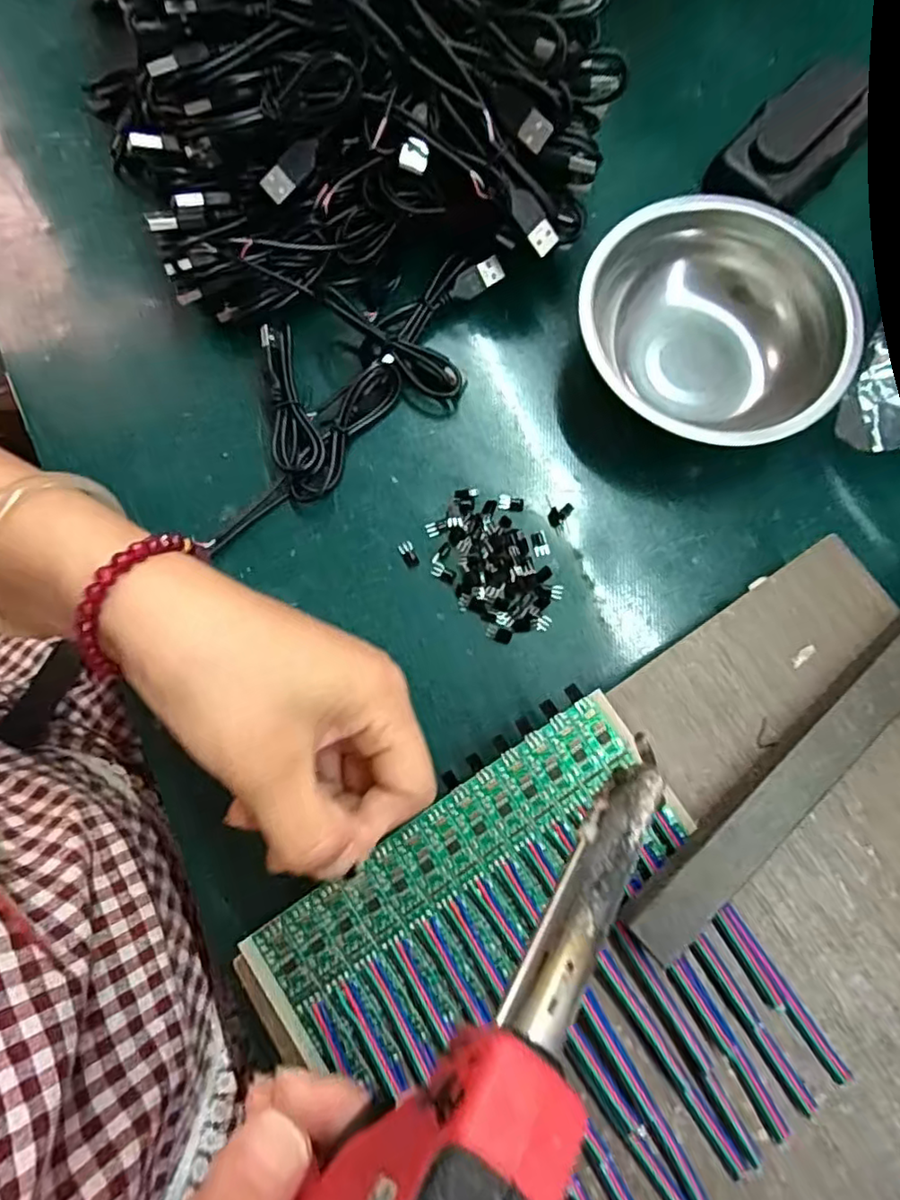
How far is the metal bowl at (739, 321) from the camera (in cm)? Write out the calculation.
Endpoints: (578, 321), (863, 321)
Actual span ~ 14.1 cm
Span in the image = 863 - 578 = 285 px
Focal length ~ 630 px
Depth = focal length * actual span / span in the image = 630 * 14.1 / 285 = 31.2 cm
